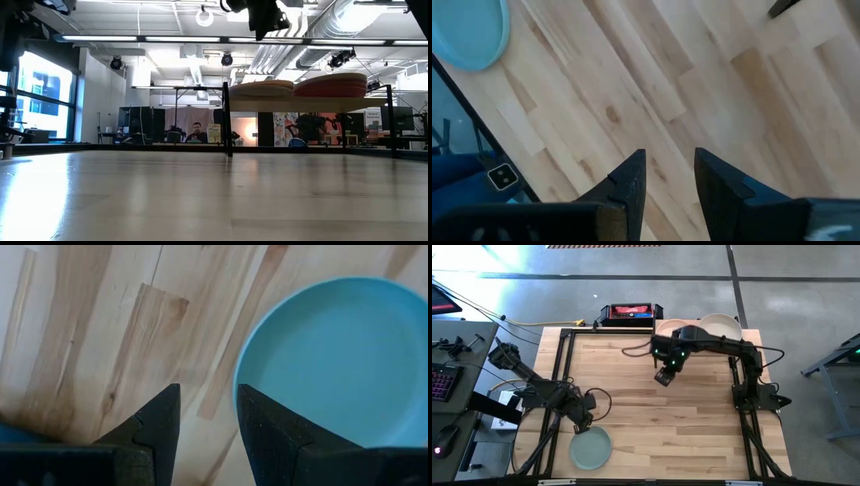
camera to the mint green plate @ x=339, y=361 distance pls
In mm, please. 229 mm
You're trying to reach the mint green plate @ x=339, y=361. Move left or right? right
